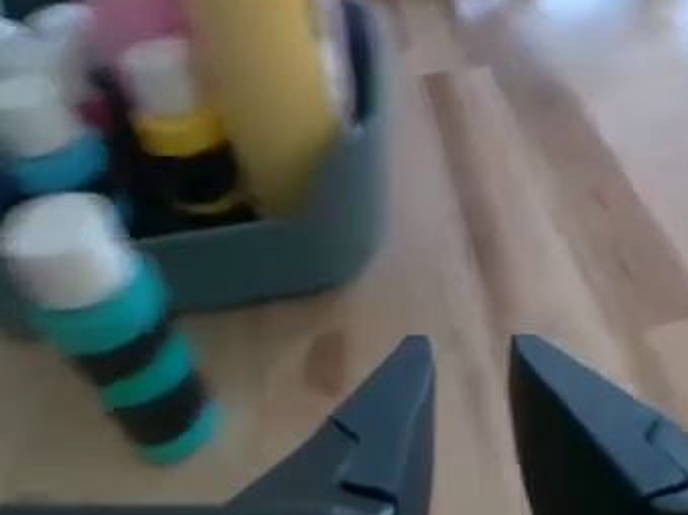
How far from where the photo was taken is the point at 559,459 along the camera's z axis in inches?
3.03

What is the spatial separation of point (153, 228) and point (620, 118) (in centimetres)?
25.0

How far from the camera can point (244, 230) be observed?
25.1 cm

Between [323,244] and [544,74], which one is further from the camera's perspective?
[544,74]

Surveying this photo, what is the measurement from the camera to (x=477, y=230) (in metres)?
0.302

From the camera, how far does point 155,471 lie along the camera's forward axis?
0.787 ft

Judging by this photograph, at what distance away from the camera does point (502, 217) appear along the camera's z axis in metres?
0.307

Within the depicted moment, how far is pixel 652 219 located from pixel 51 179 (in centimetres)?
25.1

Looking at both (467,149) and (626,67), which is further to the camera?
(626,67)

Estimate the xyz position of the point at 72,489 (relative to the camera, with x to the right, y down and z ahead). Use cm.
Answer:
(-9.4, 8.1, 24.0)

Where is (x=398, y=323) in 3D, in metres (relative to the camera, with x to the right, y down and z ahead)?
(0.023, 0.027, 0.270)

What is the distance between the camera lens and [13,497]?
0.243 m

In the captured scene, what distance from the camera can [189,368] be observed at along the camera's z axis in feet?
0.745

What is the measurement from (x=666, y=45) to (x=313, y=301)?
0.294 meters

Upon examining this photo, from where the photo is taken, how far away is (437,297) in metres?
0.277

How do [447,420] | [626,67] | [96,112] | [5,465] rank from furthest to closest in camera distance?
[626,67] → [96,112] → [5,465] → [447,420]

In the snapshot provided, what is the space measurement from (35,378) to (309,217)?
0.134 metres
